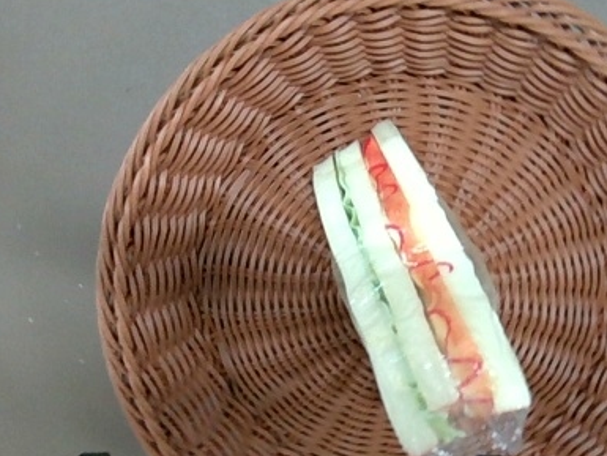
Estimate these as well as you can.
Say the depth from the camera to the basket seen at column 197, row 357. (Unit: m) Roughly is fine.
0.33

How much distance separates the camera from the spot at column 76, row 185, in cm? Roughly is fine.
34

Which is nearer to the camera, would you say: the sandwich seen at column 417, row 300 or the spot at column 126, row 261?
sandwich seen at column 417, row 300

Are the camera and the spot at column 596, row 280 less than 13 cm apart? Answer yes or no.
no

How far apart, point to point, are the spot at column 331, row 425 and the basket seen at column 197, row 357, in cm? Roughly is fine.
8

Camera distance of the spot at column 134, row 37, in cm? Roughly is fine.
33

